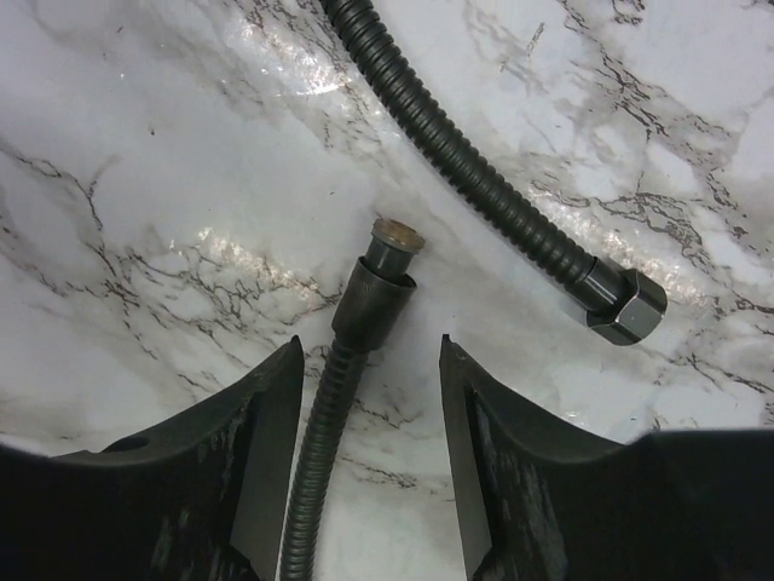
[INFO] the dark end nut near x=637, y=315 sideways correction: right by 3 inches
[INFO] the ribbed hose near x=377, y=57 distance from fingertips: 4 inches
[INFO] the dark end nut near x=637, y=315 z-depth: 6 inches
